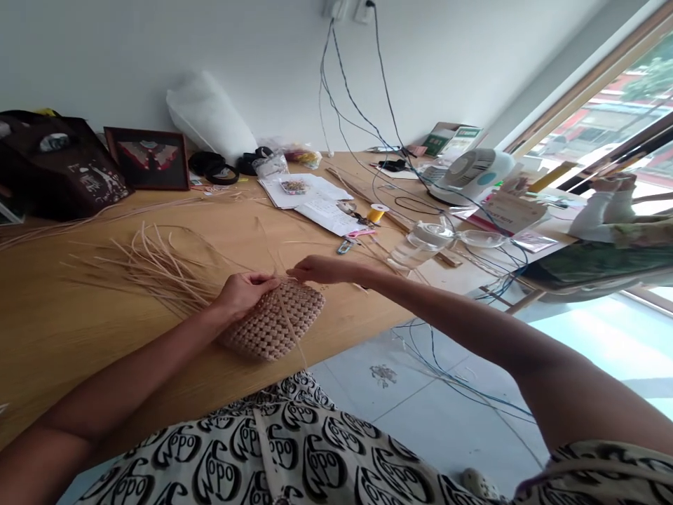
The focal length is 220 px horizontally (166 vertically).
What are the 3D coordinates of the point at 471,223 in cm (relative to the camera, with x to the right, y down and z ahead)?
(51.1, -15.5, 106.1)

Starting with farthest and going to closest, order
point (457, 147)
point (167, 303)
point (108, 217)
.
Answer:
point (457, 147) > point (108, 217) > point (167, 303)

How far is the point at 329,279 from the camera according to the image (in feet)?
1.093

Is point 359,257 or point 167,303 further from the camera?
point 359,257

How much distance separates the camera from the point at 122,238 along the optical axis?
39.6 cm

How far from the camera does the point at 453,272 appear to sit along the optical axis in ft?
2.385

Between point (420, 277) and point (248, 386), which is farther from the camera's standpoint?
point (420, 277)

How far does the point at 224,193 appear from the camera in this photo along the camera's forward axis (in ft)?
2.298

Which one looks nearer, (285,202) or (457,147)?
(285,202)

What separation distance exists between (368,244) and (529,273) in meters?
1.146

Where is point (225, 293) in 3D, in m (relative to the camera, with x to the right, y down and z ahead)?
(-0.150, 0.075, 0.274)

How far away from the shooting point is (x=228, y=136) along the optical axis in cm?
78.6

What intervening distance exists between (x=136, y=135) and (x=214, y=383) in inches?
34.18

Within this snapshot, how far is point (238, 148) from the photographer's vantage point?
0.833 m

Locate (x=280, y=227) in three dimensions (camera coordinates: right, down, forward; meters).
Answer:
(-0.161, -0.097, 0.627)

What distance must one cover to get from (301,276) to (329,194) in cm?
63.0

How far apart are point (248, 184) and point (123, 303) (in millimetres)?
699

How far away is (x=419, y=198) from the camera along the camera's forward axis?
1.112 meters

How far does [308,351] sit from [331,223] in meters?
0.478

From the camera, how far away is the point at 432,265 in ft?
2.367

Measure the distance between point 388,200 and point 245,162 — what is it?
65.1cm

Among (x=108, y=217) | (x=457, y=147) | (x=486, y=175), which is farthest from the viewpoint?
(x=457, y=147)

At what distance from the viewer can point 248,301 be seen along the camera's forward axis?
283 millimetres
